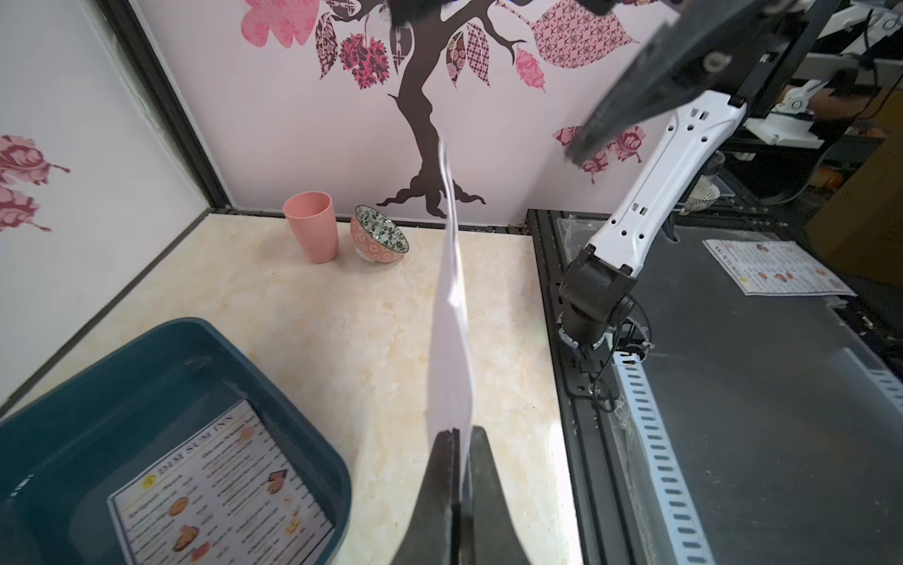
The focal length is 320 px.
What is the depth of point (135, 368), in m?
0.398
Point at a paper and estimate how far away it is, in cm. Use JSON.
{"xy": [221, 503], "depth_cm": 33.5}
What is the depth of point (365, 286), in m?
0.569
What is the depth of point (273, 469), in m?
0.359
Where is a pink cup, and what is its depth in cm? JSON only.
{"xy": [308, 208], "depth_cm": 57.8}
